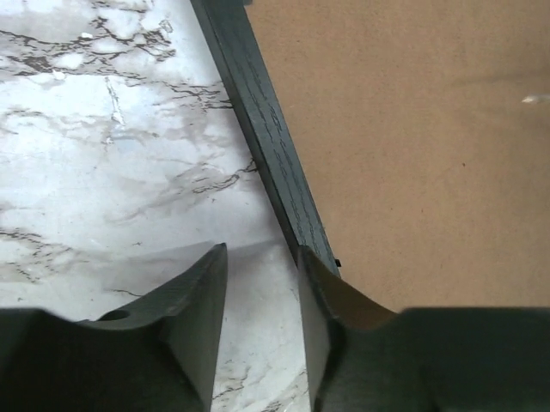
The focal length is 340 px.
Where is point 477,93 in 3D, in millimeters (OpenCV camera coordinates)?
(110, -64, 183)

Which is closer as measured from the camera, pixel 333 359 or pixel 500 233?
pixel 333 359

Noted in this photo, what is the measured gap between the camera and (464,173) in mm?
190

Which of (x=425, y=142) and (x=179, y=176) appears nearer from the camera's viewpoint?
(x=179, y=176)

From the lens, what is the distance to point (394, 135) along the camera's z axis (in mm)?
167

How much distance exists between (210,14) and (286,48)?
0.109ft

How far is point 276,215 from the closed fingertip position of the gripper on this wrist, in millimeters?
20

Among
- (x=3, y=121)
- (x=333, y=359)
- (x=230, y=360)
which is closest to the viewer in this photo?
(x=333, y=359)

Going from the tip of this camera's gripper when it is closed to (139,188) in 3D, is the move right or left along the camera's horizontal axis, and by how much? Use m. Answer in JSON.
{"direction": "left", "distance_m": 0.050}

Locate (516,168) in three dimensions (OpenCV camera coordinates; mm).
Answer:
(148, -26, 206)

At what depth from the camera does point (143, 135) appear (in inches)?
5.30

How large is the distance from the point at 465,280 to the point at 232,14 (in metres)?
0.20

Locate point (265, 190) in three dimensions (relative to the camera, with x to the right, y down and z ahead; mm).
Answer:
(-6, -9, 157)

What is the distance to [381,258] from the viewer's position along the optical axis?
0.18m

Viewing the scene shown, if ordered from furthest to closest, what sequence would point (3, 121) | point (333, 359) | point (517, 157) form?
point (517, 157) → point (3, 121) → point (333, 359)

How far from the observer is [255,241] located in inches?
6.29

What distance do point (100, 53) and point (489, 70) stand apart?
194 millimetres

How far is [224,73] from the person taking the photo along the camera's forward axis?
0.448ft

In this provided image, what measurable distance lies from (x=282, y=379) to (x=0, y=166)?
0.521 feet

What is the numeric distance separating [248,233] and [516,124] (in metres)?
0.17

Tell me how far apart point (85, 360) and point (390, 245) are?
0.16 m

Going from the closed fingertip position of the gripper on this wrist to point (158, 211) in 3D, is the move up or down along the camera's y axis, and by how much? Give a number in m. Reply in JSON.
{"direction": "up", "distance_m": 0.018}

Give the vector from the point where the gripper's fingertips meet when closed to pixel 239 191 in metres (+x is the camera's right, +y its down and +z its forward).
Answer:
(-0.011, -0.027, 0.004)

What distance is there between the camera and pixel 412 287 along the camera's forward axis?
0.19 meters

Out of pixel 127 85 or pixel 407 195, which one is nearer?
pixel 127 85

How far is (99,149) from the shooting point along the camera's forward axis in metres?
0.13

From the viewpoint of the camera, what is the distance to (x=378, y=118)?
16.3 centimetres
